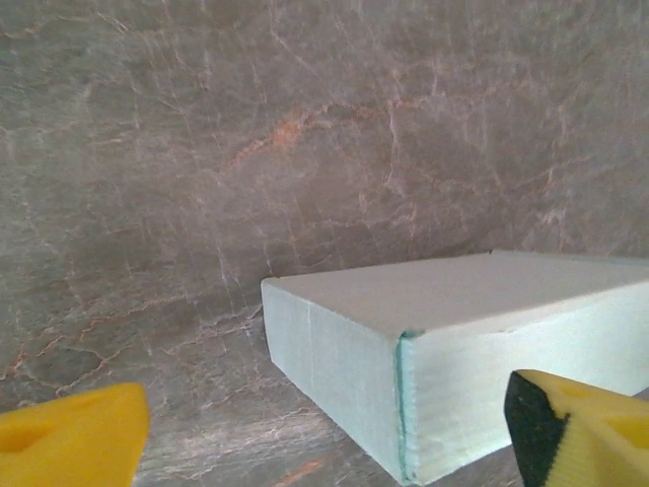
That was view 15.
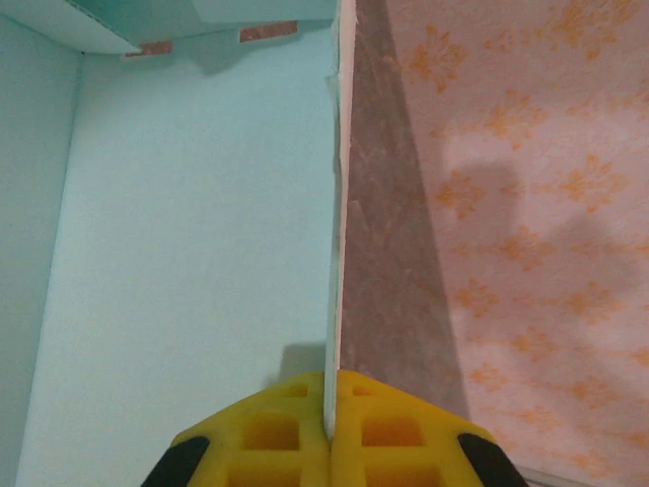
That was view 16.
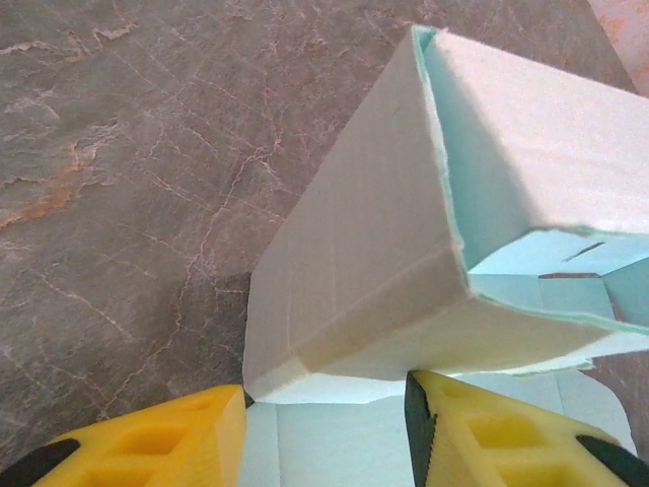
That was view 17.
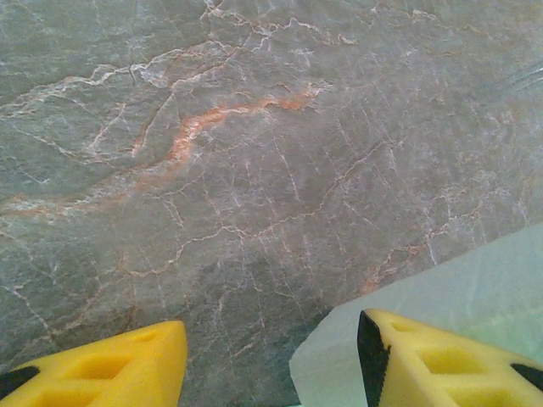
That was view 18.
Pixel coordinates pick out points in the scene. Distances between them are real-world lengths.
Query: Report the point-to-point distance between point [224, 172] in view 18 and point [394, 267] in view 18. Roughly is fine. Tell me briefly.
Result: Somewhere around 110 millimetres.
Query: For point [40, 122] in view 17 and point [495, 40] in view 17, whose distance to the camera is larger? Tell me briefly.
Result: Farther: point [495, 40] in view 17
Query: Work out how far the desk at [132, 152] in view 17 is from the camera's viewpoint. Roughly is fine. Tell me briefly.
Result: Looks like 132 millimetres.
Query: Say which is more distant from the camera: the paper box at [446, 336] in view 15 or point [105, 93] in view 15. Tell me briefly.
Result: Point [105, 93] in view 15 is farther.
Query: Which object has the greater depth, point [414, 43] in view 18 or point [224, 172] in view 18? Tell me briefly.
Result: Probably point [414, 43] in view 18.
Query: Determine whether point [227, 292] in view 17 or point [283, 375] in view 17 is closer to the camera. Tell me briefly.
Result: Pretty sure it's point [283, 375] in view 17.
